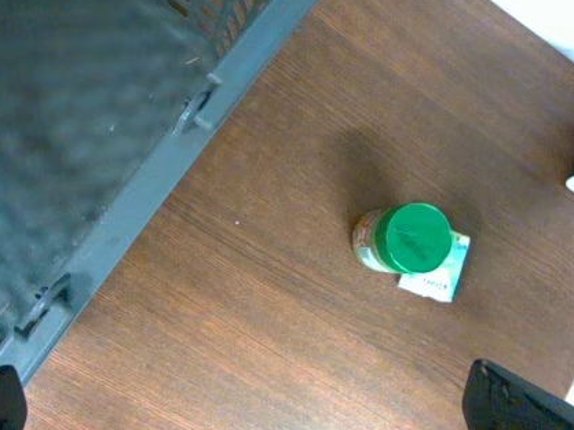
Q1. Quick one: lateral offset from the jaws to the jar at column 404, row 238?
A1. The left/right displacement of the jar at column 404, row 238 relative to the tool tip is 5.6 in to the right.

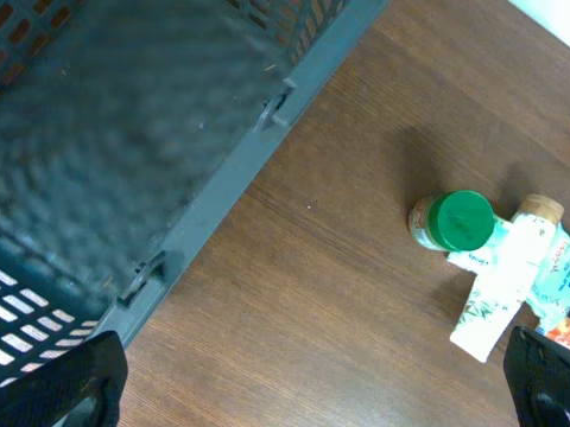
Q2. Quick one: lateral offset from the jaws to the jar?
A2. The left/right displacement of the jar relative to the tool tip is 5.6 in to the right.

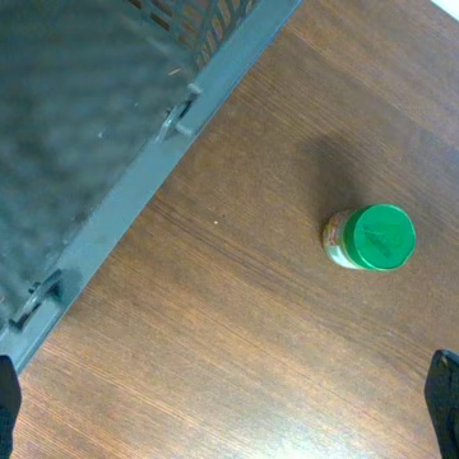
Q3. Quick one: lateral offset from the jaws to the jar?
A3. The left/right displacement of the jar relative to the tool tip is 5.6 in to the right.

